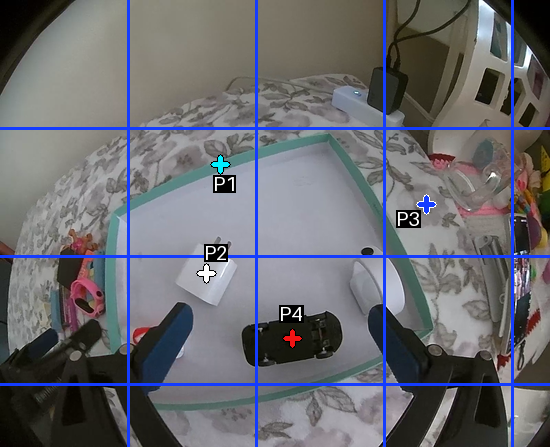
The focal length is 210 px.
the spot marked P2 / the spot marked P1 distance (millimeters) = 123
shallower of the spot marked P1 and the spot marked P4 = spot marked P4
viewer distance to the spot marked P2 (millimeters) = 165
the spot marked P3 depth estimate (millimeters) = 201
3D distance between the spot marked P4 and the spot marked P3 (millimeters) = 207
